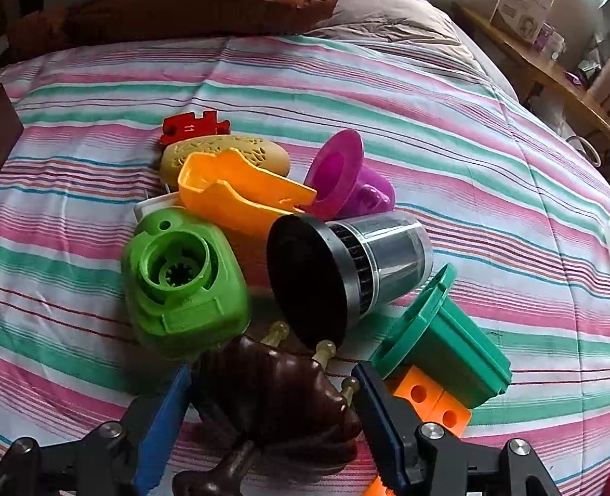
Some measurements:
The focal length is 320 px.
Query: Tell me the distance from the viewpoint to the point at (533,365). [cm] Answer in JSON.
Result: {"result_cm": 15.7}
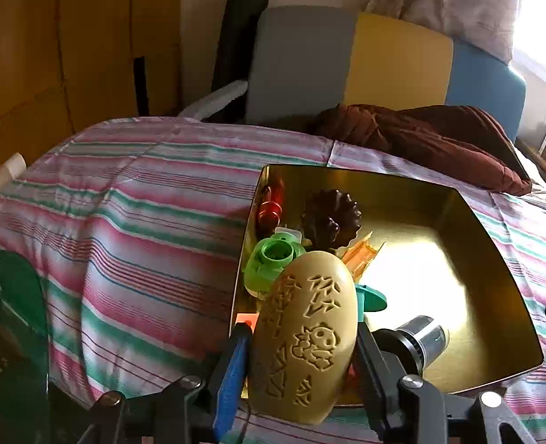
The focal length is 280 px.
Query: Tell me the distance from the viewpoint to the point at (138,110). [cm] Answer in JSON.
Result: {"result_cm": 107.1}
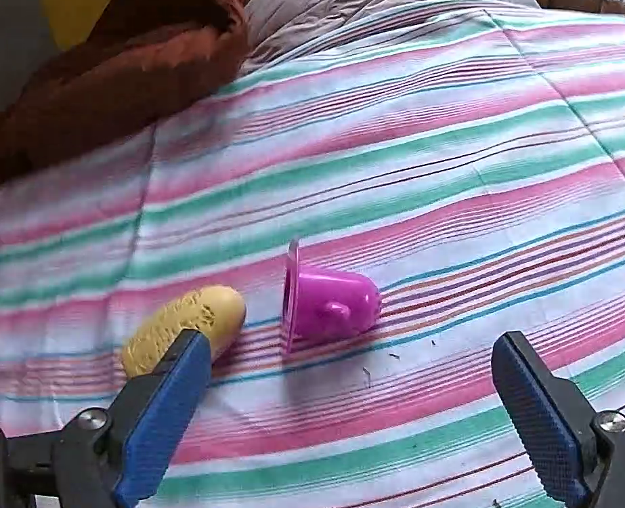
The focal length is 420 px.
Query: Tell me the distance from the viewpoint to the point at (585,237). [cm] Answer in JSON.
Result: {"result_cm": 19.6}
